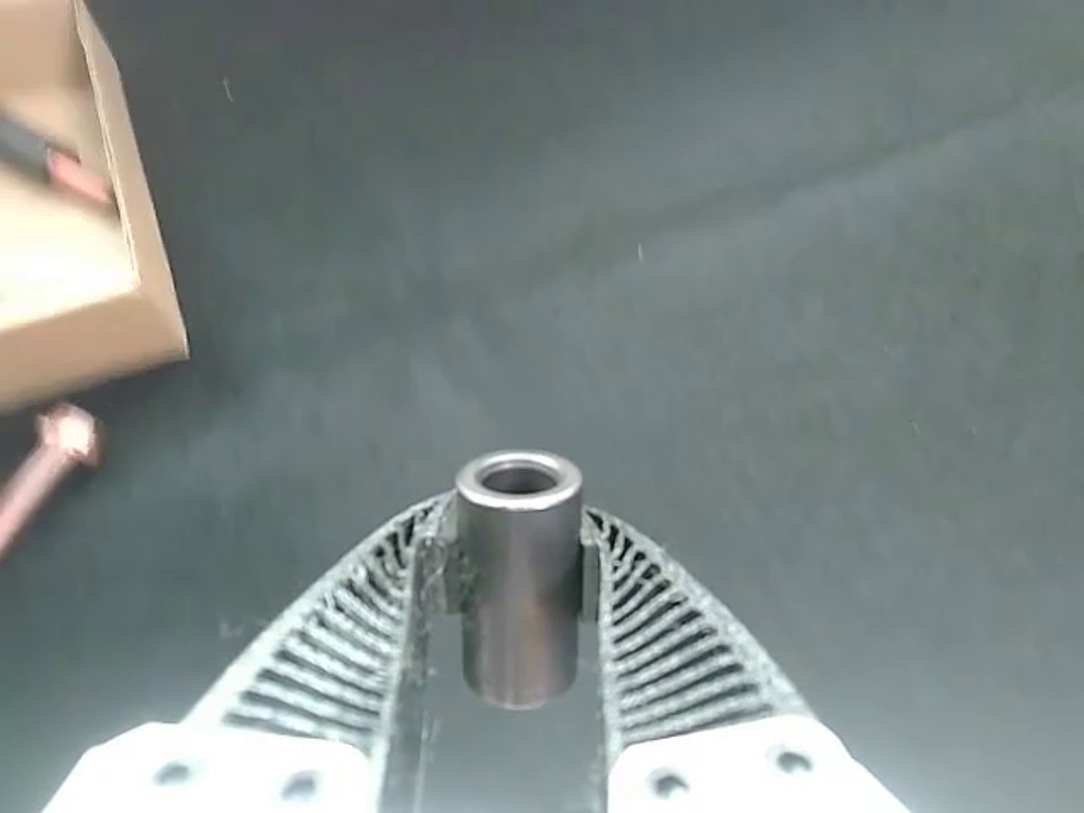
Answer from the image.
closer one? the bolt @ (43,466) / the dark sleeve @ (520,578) The dark sleeve is the nearer one.
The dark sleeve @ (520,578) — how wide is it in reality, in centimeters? Around 2.1 cm across.
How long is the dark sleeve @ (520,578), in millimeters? Around 41 mm long.
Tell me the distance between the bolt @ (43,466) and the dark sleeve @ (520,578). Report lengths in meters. Somewhere around 0.210 m.
